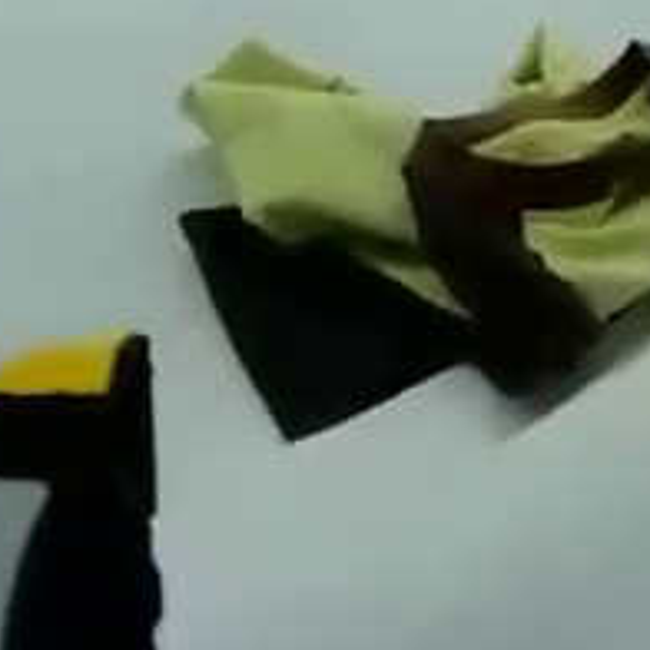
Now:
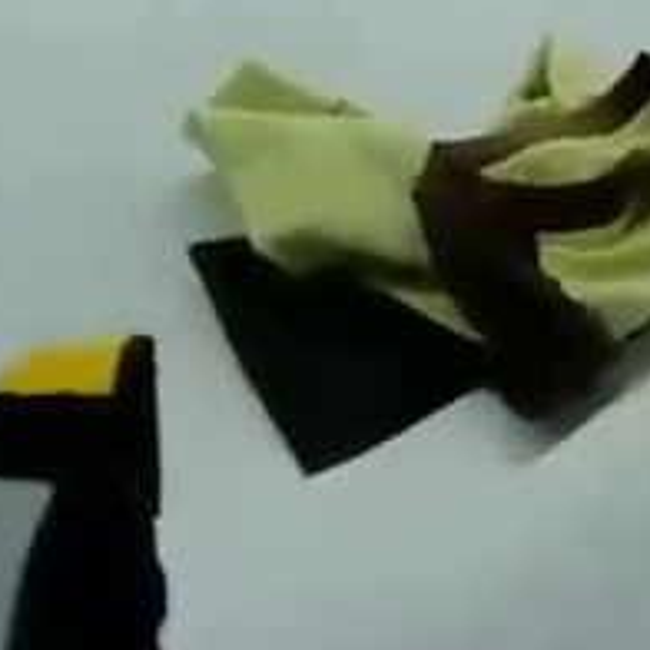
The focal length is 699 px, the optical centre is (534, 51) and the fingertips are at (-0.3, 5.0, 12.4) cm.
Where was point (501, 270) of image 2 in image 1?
[488, 248]
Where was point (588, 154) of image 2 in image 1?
[577, 135]
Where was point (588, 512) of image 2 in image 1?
[573, 493]
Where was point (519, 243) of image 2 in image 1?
[505, 221]
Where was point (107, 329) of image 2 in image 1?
[104, 329]
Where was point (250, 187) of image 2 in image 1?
[242, 159]
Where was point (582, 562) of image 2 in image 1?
[560, 538]
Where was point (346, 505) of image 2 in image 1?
[332, 477]
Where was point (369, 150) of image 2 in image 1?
[361, 129]
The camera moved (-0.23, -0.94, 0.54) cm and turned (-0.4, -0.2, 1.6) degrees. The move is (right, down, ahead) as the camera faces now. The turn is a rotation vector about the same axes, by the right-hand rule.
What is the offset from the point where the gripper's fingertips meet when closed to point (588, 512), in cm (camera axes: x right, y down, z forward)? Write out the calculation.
Same point in image 1: (573, 493)
Lens distortion: too large to triangulate
Estimated depth ≈ 20.1 cm
Right of the camera ≈ 1.9 cm
Down from the camera ≈ 15.8 cm
Offset = (right, down, depth) - fingertips = (1.9, 15.8, 20.1) - (-0.3, 5.0, 12.4) = (2.2, 10.8, 7.7) cm
Is that point where the fingertips would close? no
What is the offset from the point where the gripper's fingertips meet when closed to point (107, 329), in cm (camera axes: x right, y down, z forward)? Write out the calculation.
Same point in image 1: (104, 329)
Lens distortion: too large to triangulate
Estimated depth ≈ 22.9 cm
Right of the camera ≈ -17.4 cm
Down from the camera ≈ 11.3 cm
Offset = (right, down, depth) - fingertips = (-17.4, 11.3, 22.9) - (-0.3, 5.0, 12.4) = (-17.1, 6.3, 10.5) cm
Is that point where the fingertips would close? no
